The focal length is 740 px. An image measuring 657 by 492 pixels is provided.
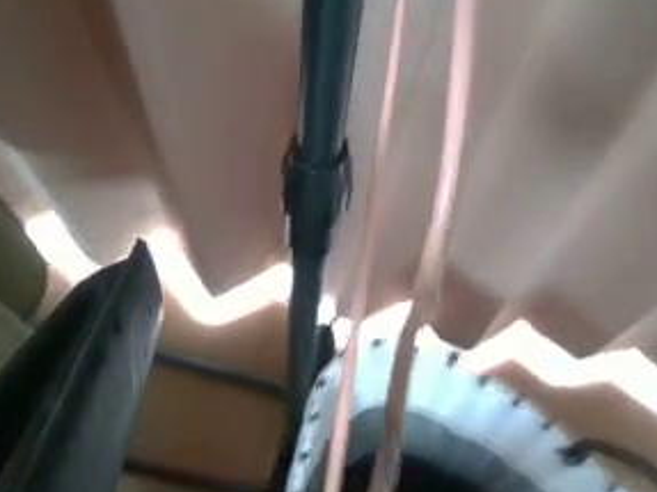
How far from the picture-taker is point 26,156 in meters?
0.826

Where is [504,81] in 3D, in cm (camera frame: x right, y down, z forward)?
(12.5, -11.5, 52.4)

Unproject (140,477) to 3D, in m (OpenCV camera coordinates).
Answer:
(-0.258, 0.322, 1.021)

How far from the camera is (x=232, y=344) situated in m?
1.096

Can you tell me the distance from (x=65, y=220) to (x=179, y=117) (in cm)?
38.5

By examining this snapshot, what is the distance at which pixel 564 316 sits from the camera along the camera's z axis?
3.048 ft

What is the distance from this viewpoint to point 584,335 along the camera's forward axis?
0.972 m

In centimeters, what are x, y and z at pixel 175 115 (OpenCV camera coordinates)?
(-13.1, -11.2, 66.5)

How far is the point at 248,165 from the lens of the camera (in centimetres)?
77.7

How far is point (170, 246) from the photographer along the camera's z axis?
1.111 m

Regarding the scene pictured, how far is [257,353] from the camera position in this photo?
3.589ft

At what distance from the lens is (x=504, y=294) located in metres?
0.893

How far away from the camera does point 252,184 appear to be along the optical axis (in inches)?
32.21
